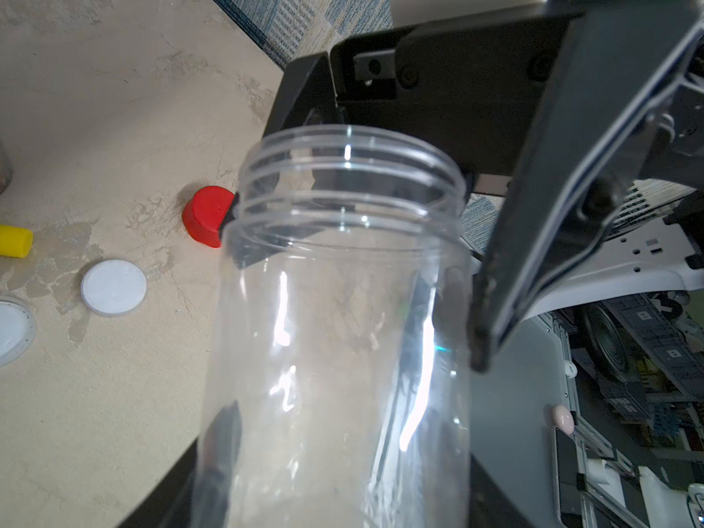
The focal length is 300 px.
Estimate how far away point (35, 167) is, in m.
0.297
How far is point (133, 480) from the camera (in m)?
0.258
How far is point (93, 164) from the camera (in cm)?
32.9
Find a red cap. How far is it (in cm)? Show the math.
Location: (207, 214)
Edge pixels: (198, 242), (213, 185)
Size in the image = √((213 - 198)² + (242 - 185)²) = 59 px
True size ≈ 7.0 cm
Depth = focal length · true size / size in the image = 300 · 7.0 / 59 = 35.6 cm
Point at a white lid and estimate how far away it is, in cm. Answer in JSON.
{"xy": [112, 289], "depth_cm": 29.0}
